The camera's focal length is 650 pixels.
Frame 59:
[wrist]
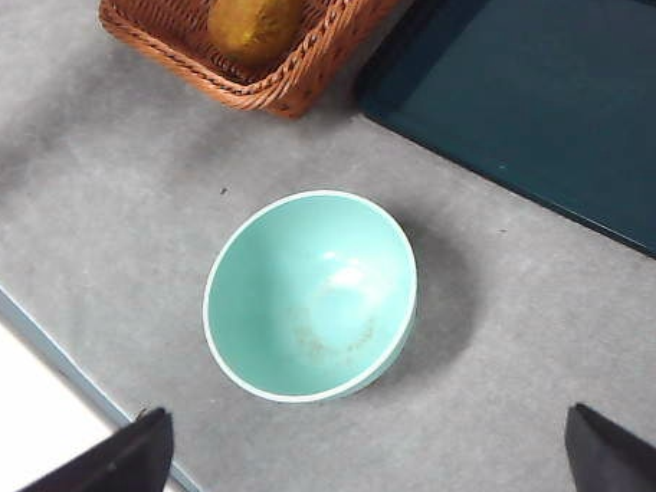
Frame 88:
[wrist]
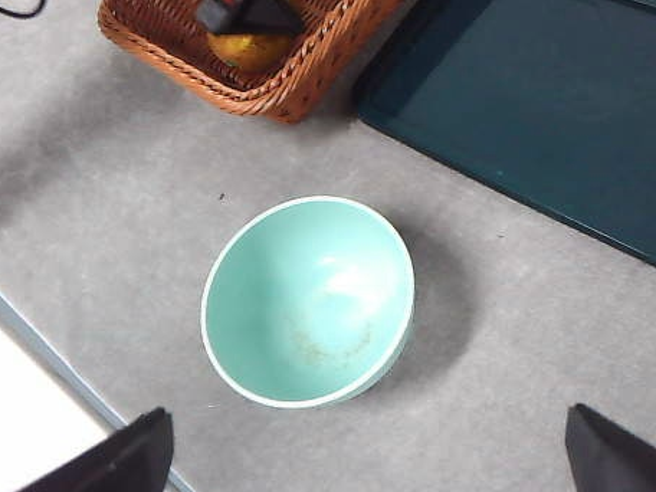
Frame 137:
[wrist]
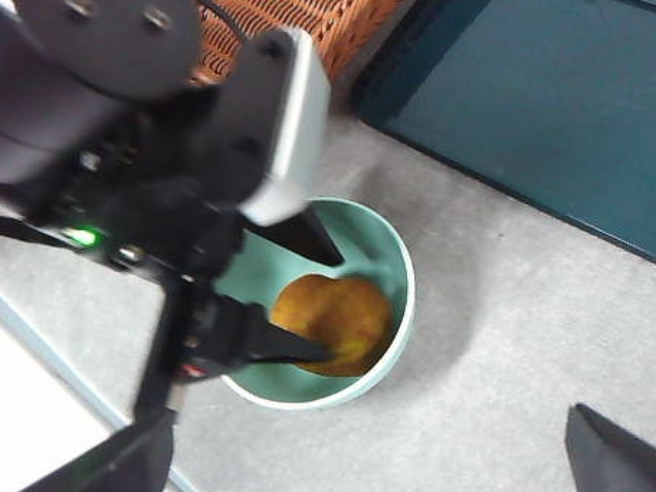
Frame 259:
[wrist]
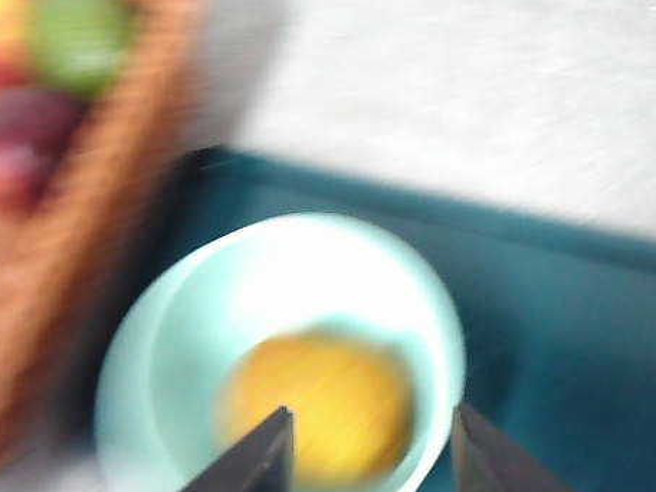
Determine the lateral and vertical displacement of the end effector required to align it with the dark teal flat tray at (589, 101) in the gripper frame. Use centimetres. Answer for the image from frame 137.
13.5 to the right and 2.5 up
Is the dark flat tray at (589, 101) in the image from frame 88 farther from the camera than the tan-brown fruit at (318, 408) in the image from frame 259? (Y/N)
Y.
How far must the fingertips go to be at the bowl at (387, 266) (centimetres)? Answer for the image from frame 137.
24.9
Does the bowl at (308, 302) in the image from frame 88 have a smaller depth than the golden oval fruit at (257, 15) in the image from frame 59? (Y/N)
Y.
